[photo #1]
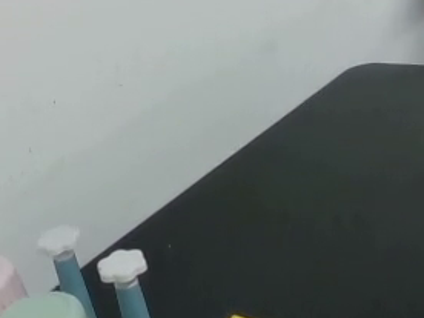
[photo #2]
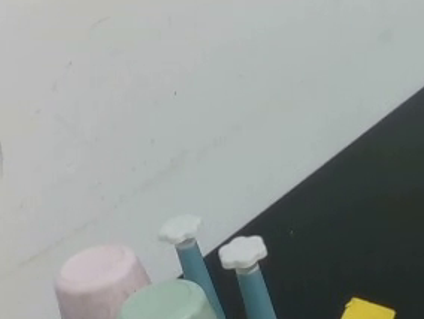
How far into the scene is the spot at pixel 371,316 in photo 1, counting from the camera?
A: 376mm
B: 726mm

B: 726mm

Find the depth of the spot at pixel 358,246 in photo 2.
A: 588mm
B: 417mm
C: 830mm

C: 830mm

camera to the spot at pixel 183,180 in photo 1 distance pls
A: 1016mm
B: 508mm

A: 1016mm

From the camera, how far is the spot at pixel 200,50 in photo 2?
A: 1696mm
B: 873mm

B: 873mm

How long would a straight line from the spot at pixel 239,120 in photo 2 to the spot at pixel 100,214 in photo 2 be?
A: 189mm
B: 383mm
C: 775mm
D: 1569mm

A: 189mm

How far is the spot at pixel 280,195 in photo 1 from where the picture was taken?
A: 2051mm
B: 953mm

B: 953mm

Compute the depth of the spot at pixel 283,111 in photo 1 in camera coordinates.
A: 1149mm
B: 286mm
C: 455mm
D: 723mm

A: 1149mm

